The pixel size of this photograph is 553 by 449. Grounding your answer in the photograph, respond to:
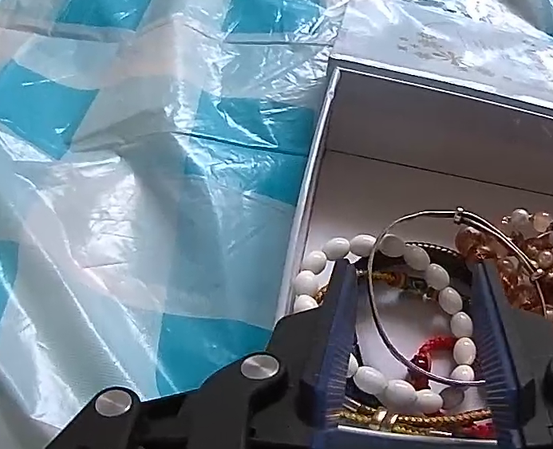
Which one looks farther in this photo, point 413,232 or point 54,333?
point 413,232

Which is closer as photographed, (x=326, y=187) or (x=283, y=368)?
(x=283, y=368)

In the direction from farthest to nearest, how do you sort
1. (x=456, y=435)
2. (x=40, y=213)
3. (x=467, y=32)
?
(x=467, y=32) → (x=40, y=213) → (x=456, y=435)

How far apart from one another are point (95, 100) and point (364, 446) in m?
0.190

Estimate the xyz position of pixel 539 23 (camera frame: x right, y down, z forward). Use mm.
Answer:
(188, -146, 300)

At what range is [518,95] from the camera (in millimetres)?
184

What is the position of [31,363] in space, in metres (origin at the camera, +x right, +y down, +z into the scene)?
(-0.074, 0.042, 0.129)

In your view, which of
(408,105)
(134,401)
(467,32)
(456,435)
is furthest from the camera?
(467,32)

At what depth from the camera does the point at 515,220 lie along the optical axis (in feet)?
0.577

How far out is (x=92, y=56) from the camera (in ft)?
0.810

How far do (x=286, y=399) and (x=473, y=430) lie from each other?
0.076 metres

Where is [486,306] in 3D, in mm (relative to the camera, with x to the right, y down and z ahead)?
(44, 19, 99)

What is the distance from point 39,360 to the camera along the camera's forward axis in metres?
0.131

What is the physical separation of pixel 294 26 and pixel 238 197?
0.126m

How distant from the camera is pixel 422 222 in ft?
0.661

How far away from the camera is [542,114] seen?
182 millimetres

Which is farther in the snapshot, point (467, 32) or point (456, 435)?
point (467, 32)

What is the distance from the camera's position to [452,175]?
0.711 feet

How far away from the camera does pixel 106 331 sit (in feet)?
0.477

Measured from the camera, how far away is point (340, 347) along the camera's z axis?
0.320 ft

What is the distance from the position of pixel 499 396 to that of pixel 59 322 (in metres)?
0.123

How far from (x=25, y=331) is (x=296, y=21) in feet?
0.729
